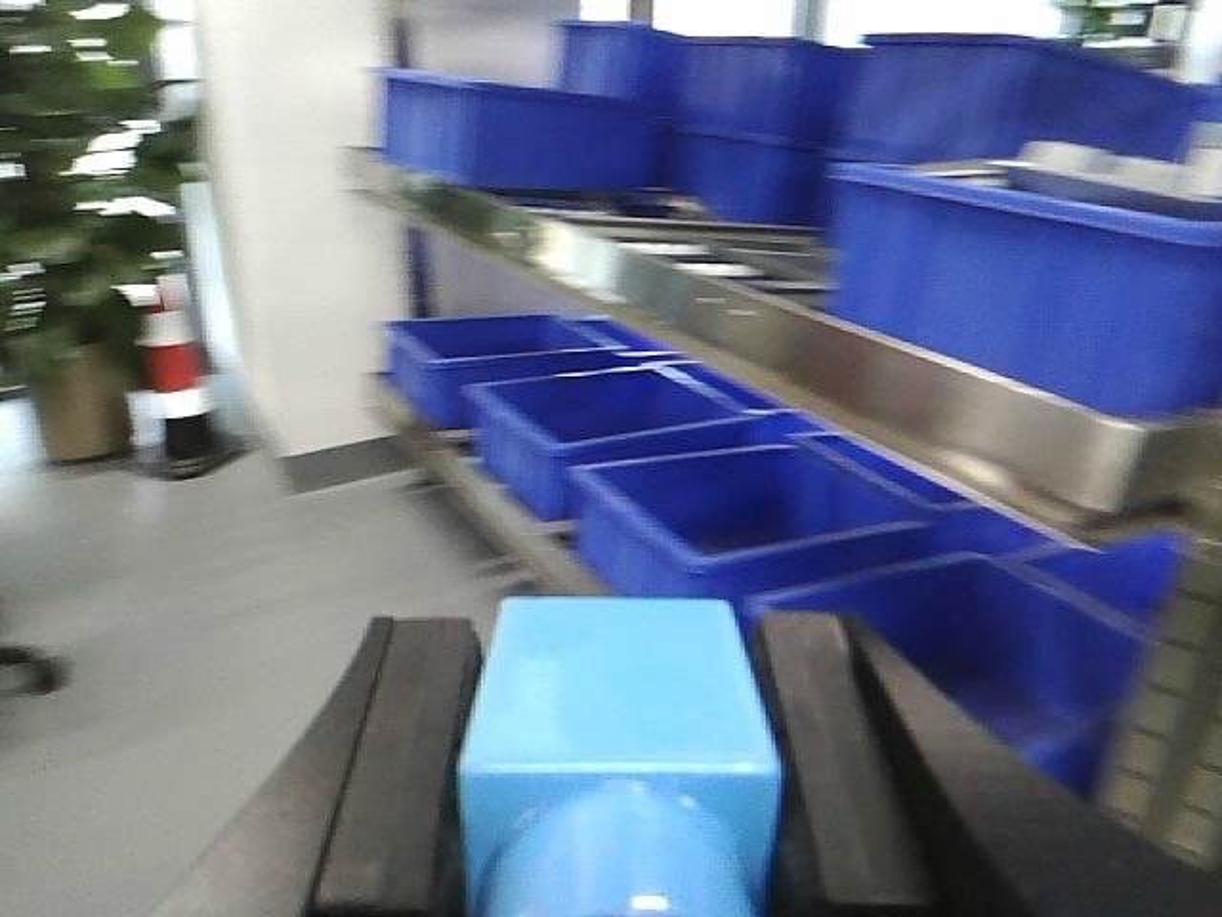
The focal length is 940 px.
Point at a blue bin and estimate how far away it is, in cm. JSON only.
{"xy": [482, 134], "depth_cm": 164.8}
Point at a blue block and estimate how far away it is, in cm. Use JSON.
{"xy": [621, 736], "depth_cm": 9.4}
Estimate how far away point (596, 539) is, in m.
1.418
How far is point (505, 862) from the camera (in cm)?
8.8
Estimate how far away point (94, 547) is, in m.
2.318
